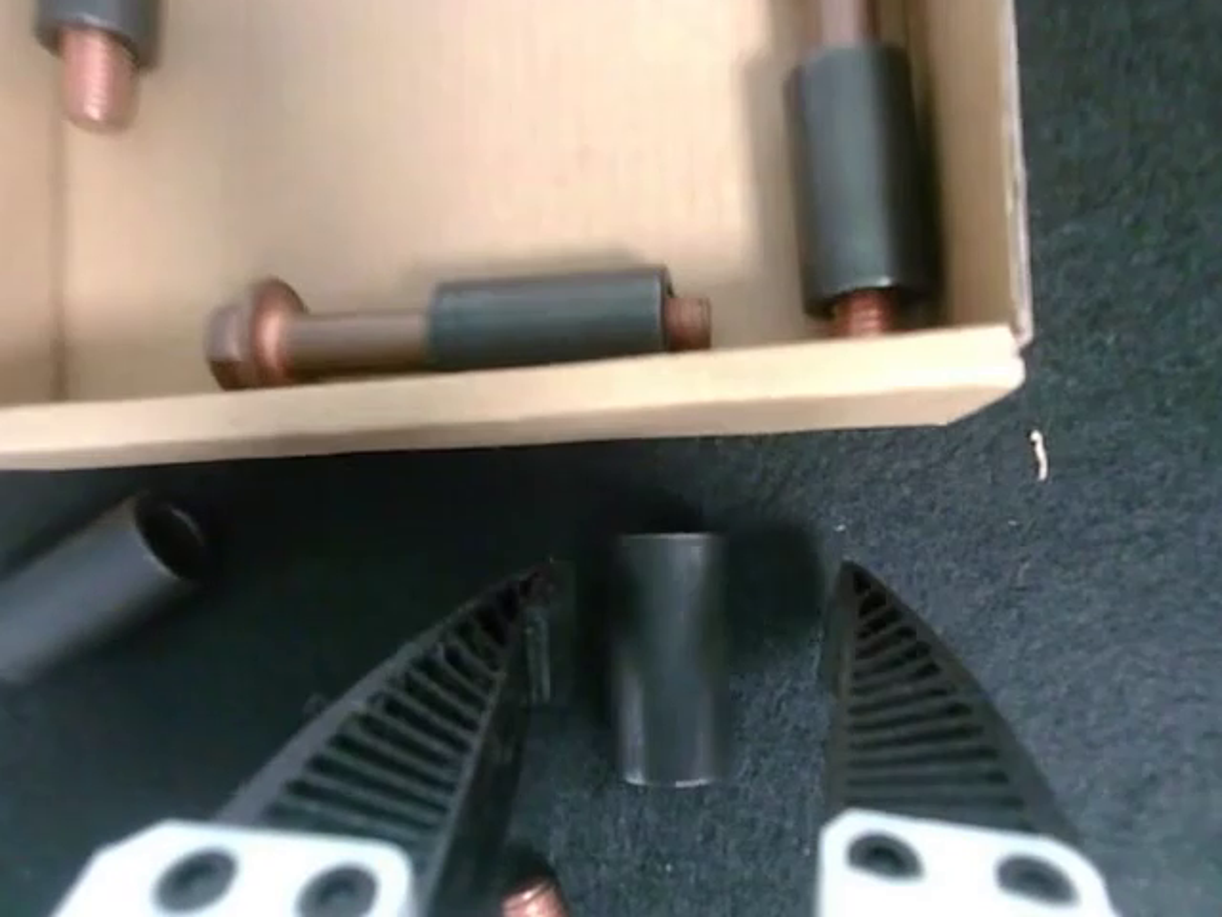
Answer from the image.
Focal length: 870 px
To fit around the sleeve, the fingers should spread 1.8 centimetres.
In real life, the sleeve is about 3.8 centimetres long.
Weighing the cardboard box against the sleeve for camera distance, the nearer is the cardboard box.
